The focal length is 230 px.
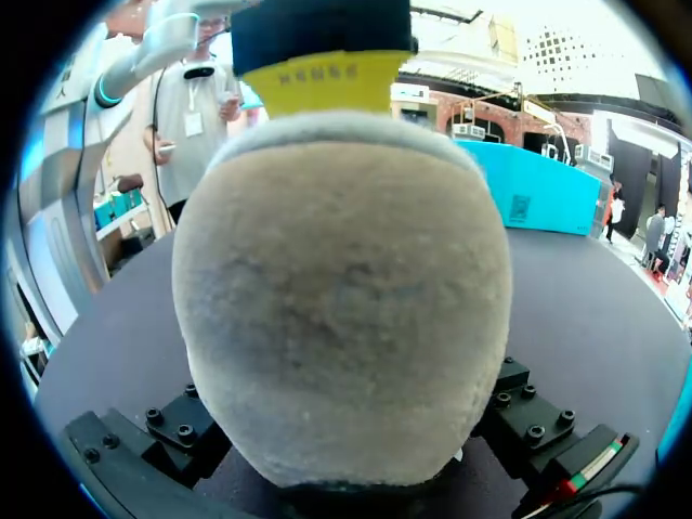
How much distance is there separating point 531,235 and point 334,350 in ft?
1.332

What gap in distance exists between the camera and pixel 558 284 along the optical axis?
17.4 centimetres

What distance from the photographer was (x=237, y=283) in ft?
0.128

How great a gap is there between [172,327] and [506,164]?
474 millimetres

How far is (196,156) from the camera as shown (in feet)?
2.462

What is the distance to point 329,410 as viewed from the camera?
3.8 cm

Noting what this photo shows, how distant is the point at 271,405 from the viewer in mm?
38

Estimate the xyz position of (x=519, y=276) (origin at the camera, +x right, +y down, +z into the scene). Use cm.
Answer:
(18.7, 1.8, 19.5)

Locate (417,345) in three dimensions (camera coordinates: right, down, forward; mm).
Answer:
(13, 16, 38)

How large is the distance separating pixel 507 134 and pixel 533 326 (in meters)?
6.388

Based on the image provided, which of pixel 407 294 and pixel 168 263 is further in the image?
pixel 168 263

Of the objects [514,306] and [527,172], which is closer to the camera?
[514,306]

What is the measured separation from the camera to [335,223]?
3.8cm

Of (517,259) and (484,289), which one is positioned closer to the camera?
(484,289)

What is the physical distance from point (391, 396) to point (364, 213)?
0.035 metres

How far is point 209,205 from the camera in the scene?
1.58 inches

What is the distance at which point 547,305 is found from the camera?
151 mm

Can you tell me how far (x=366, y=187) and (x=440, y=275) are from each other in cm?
2.0

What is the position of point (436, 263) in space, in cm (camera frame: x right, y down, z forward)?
(1.6, 0.1, 3.8)

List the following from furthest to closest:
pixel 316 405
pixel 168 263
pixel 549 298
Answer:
1. pixel 168 263
2. pixel 549 298
3. pixel 316 405

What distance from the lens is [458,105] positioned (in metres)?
4.247

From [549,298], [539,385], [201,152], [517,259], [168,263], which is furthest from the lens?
[201,152]
